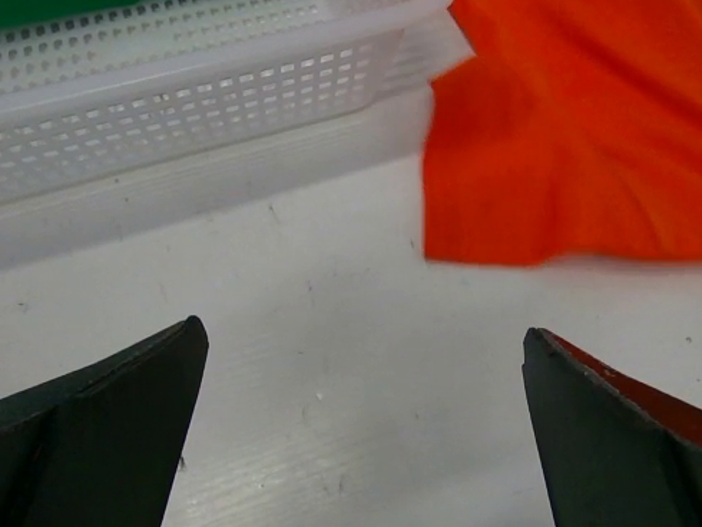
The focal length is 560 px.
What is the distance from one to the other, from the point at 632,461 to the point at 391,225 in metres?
0.26

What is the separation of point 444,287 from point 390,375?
60 millimetres

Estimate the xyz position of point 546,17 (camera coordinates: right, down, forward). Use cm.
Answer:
(13.6, -17.1, 38.3)

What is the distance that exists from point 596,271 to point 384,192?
13.4cm

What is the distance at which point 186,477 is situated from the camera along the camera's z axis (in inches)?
10.78

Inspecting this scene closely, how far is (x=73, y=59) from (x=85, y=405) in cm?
35.5

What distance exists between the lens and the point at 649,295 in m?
0.31

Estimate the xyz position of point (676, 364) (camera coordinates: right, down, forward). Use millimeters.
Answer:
(179, 55, 295)

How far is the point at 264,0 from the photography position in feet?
1.33

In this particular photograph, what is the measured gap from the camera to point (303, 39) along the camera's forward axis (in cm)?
25.4

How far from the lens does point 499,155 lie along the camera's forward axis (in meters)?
0.34

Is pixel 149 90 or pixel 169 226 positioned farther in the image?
pixel 169 226

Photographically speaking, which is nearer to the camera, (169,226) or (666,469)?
(666,469)

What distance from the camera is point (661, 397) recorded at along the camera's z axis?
0.09 metres

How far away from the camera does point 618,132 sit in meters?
0.34

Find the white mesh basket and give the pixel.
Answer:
(215, 96)

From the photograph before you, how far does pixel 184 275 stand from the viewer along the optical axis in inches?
12.56

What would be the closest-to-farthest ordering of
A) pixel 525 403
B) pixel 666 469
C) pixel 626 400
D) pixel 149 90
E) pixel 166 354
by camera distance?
pixel 666 469
pixel 626 400
pixel 166 354
pixel 149 90
pixel 525 403
